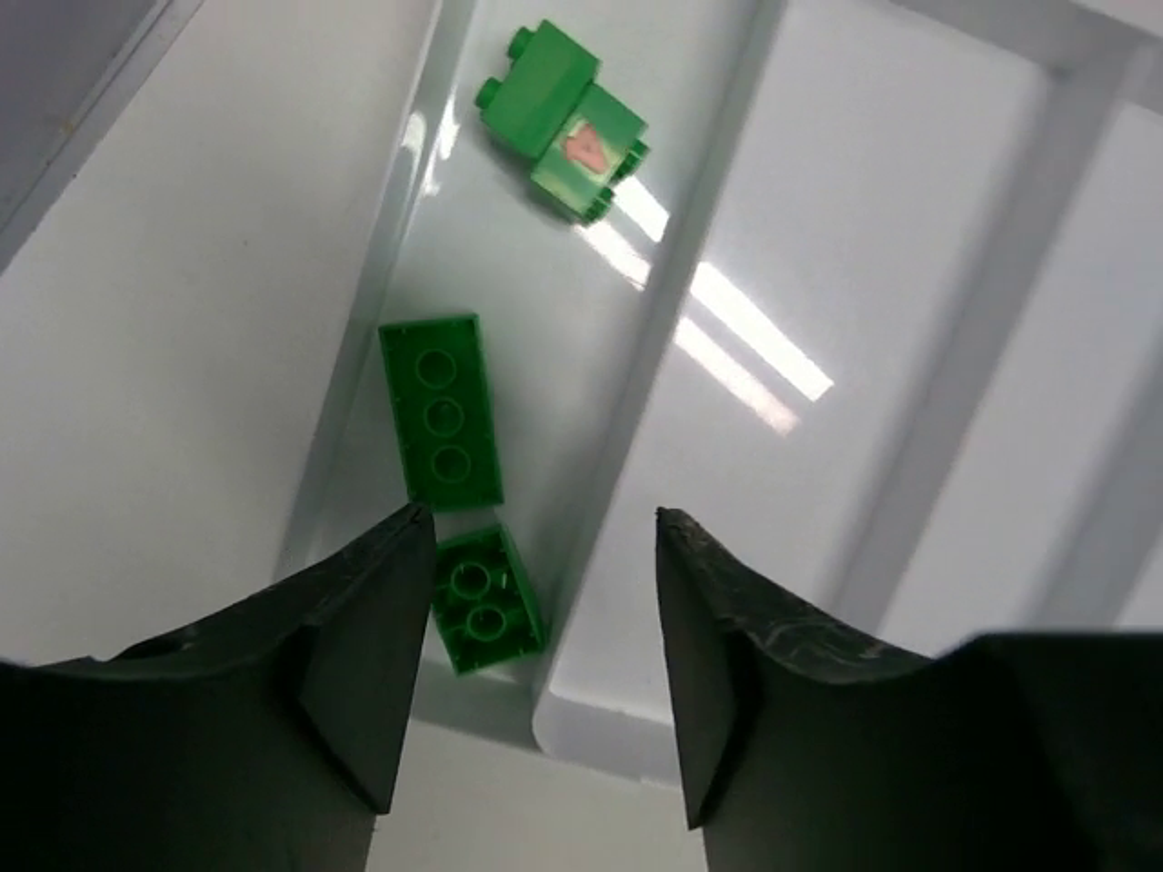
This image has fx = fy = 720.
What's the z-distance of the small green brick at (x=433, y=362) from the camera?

229 millimeters

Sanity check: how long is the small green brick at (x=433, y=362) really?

63 millimeters

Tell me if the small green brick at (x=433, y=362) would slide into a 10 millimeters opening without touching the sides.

no

